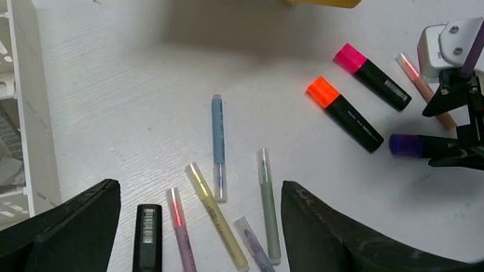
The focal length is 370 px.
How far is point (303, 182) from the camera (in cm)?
39.7
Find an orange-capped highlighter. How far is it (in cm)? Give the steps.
Position in the image: (322, 91)
Edges: (313, 83), (377, 147)
Size in the image = sqrt((377 - 313)^2 + (147 - 83)^2) = 91 px
Physical size ≈ 10.4 cm
Distance = focal length * physical size / size in the image = 370 * 10.4 / 91 = 42.3 cm
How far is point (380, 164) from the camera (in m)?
0.418
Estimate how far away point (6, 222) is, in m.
0.333
